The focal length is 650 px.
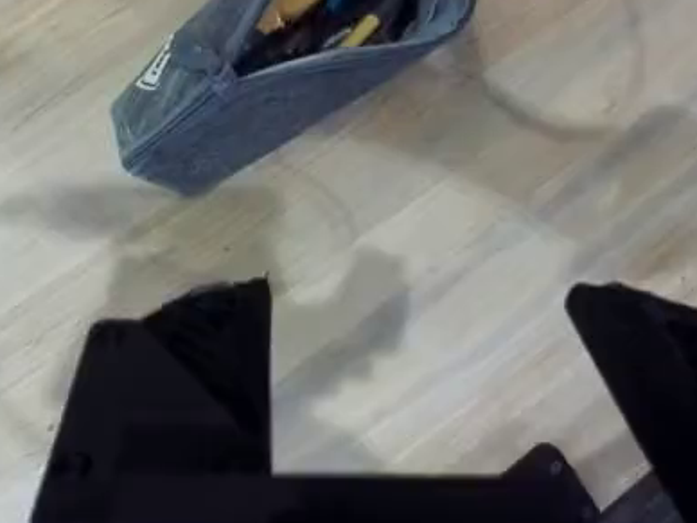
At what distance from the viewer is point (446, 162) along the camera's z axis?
0.465 meters

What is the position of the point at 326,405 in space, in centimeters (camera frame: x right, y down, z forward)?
(-1.6, 9.7, 44.5)

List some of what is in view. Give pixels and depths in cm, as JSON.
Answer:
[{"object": "bag", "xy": [277, 69], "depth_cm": 33.6}]

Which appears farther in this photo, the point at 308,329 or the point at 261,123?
the point at 308,329

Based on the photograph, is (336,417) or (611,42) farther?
(611,42)

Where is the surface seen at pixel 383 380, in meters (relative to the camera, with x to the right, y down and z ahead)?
(0.023, 0.081, 0.456)

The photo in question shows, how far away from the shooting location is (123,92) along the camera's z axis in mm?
384

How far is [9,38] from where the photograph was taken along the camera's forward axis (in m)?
0.381

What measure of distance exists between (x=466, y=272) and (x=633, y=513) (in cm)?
21.5

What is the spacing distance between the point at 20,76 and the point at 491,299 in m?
0.347

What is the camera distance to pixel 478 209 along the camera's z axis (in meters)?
0.473

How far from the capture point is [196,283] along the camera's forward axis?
0.418 metres

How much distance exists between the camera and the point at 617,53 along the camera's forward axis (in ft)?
1.642

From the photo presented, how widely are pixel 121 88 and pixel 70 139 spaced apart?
4.5cm

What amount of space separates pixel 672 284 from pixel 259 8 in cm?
36.8

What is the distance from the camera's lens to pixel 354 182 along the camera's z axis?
1.466ft

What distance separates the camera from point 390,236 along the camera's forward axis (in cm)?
45.5

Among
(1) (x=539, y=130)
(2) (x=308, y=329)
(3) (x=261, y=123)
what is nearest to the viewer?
(3) (x=261, y=123)
